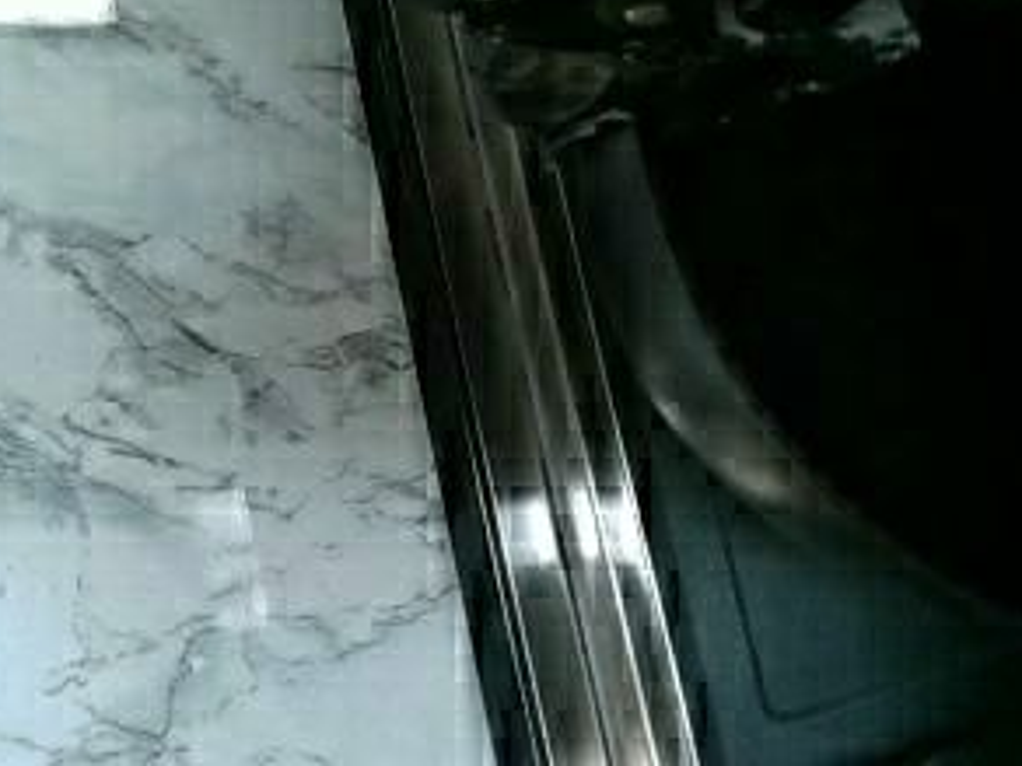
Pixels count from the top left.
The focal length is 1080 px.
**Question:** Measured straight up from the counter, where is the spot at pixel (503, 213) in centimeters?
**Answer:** 4.0 centimetres

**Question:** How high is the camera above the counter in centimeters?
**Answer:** 24.8 centimetres

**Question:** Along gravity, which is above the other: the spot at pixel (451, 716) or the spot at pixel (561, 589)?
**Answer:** the spot at pixel (561, 589)

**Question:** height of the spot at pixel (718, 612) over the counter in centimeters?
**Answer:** 3.3 centimetres

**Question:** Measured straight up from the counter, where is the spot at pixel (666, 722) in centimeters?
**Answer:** 4.6 centimetres

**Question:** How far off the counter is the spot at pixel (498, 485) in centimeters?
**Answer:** 3.7 centimetres

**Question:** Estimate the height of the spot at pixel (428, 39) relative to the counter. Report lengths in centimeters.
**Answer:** 3.9 centimetres

